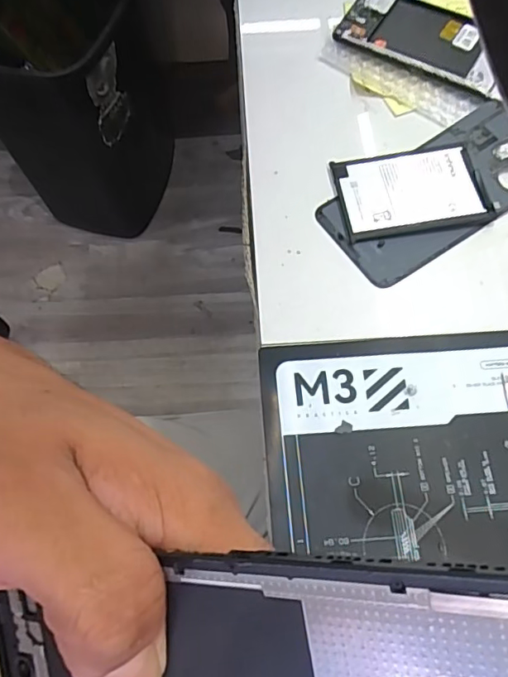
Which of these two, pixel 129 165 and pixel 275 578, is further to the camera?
pixel 129 165

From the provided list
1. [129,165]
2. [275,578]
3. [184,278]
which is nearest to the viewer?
[275,578]

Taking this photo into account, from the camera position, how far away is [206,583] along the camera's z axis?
0.119 meters

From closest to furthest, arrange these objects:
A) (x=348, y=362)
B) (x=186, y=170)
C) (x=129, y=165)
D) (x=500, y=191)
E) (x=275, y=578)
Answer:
(x=275, y=578) → (x=348, y=362) → (x=500, y=191) → (x=129, y=165) → (x=186, y=170)

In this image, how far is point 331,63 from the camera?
40.8 centimetres

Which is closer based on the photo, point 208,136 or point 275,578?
point 275,578

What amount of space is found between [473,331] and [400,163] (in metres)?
0.128

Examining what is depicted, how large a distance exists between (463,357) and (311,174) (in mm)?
160

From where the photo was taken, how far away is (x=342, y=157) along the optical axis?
0.364 metres

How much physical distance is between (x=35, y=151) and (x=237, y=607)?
3.454ft

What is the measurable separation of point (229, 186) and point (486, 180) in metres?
1.064

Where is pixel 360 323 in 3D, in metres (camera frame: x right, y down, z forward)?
(0.064, -0.009, 0.318)

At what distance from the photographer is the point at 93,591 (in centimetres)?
10.5

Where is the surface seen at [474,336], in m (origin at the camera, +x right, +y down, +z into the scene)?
(0.131, -0.001, 0.312)

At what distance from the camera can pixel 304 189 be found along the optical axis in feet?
1.178

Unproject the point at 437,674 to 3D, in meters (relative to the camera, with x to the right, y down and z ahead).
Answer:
(0.034, 0.062, 0.097)

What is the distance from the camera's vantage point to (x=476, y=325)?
0.315m

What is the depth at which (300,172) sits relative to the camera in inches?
14.37

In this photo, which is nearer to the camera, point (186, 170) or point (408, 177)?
point (408, 177)

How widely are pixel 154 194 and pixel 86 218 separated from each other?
0.617ft

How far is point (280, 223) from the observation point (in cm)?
35.3

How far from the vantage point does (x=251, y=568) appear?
0.370ft

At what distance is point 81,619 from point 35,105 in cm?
92.7
